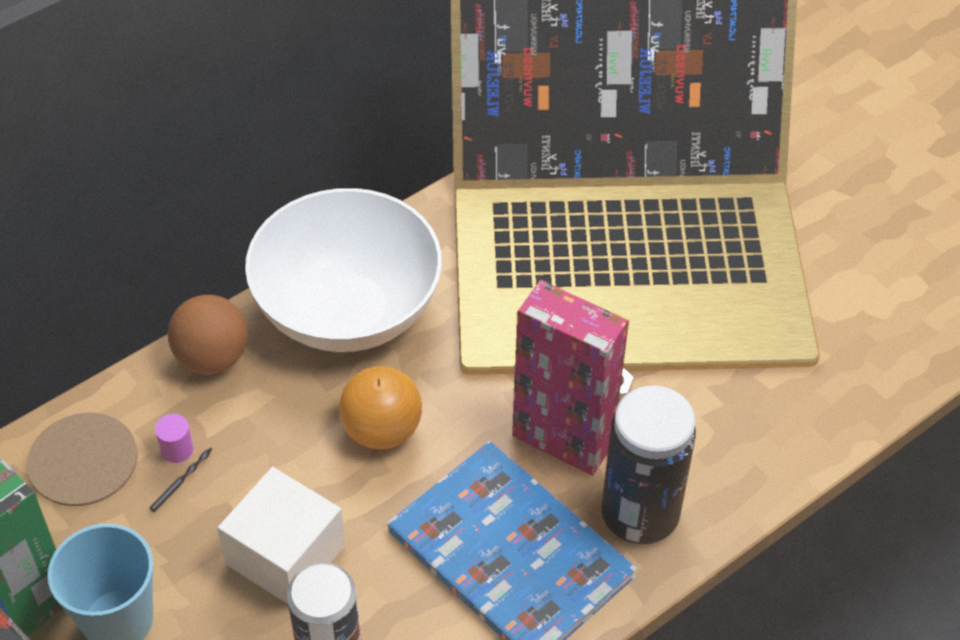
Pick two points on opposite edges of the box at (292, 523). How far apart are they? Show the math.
Real size ~ 9.4 cm
Edge pixels: (246, 576), (318, 495)
Size in the image = sqrt((318 - 246)**2 + (576 - 495)**2) = 108 px
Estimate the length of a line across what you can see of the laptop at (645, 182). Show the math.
Real size ~ 33.8 cm
Edge pixels: (454, 187), (786, 180)
Size in the image = sqrt((786 - 454)**2 + (187 - 180)**2) = 332 px
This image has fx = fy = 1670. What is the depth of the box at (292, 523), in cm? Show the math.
Depth = focal length * real size / size in the image = 1670 * 9.4 / 108 = 145.4 cm
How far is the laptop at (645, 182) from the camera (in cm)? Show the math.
Depth = focal length * real size / size in the image = 1670 * 33.8 / 332 = 170.0 cm
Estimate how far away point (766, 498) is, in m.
1.489
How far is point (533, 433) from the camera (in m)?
1.504
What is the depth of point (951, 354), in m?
1.589
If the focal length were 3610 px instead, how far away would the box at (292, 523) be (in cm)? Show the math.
Depth = focal length * real size / size in the image = 3610 * 9.4 / 108 = 314.2 cm
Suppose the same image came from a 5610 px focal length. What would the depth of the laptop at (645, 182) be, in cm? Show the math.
Depth = focal length * real size / size in the image = 5610 * 33.8 / 332 = 571.1 cm
